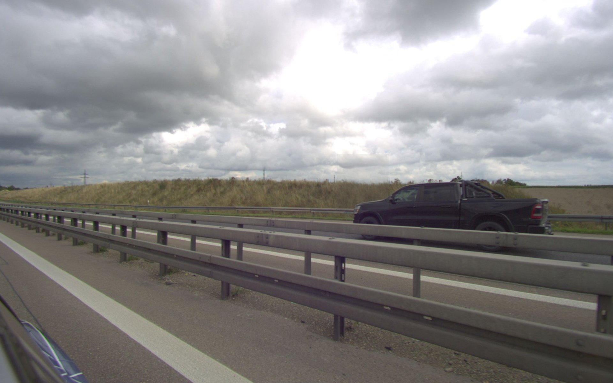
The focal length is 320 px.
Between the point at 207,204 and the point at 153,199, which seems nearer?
the point at 207,204

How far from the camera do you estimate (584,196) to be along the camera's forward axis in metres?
7.39

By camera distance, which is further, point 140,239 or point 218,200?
point 218,200

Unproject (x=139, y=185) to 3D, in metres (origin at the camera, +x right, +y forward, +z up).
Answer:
(-37.96, 74.64, 1.16)

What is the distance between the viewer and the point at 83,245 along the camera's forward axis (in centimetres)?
992

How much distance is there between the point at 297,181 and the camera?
144 feet

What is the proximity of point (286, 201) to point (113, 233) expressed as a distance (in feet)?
90.0

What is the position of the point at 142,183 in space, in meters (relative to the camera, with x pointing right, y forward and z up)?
(-37.12, 74.48, 1.56)

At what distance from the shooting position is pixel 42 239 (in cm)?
1200

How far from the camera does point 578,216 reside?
734 cm

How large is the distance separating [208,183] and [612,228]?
2132 inches

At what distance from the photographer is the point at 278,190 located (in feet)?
148

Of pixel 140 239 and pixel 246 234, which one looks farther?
pixel 246 234

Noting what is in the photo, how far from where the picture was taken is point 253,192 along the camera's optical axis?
4731 cm

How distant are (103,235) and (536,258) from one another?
47.5ft

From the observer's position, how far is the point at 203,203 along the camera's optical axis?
165 feet

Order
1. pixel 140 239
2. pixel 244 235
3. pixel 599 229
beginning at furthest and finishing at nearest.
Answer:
pixel 244 235 > pixel 140 239 > pixel 599 229

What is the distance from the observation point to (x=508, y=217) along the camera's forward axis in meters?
8.29

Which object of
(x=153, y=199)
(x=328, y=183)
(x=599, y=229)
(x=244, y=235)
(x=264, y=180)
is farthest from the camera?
(x=153, y=199)

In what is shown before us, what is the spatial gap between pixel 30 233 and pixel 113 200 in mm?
64513

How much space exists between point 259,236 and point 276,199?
30251mm

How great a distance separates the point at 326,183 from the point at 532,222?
1338 inches

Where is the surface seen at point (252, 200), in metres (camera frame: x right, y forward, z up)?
(-6.94, 44.68, -1.44)
